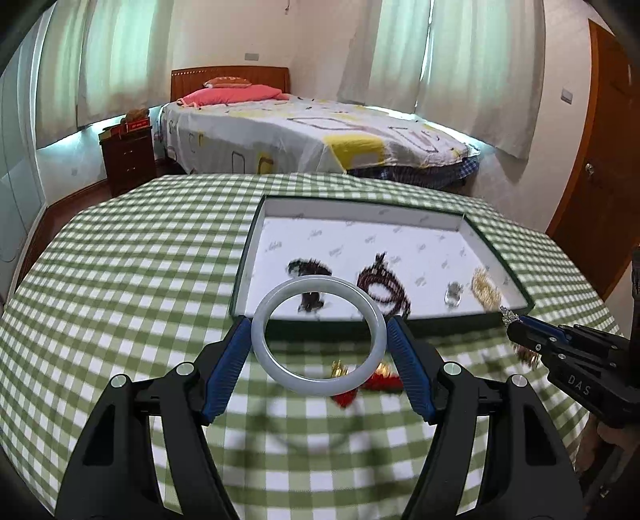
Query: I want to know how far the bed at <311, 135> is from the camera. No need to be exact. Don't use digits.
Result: fifty-four centimetres
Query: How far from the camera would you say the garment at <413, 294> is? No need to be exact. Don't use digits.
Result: not visible
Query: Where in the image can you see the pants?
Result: not in this picture
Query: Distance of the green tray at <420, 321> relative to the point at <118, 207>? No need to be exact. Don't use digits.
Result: fifty-one centimetres
